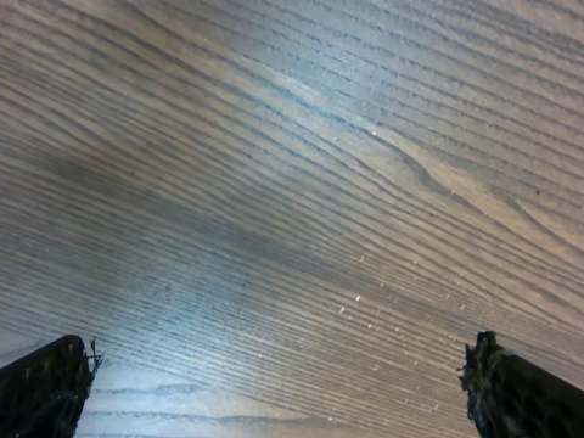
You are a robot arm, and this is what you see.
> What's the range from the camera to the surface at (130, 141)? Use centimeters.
17.3 centimeters, roughly.
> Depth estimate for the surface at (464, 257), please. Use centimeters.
I'd say 22.1 centimeters.
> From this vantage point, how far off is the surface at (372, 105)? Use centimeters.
The camera is 18.8 centimeters from the surface at (372, 105).
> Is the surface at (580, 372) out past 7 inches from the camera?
yes
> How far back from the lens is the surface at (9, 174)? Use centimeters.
Looks like 16.8 centimeters.
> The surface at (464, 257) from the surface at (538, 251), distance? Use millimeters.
About 47 millimeters apart.
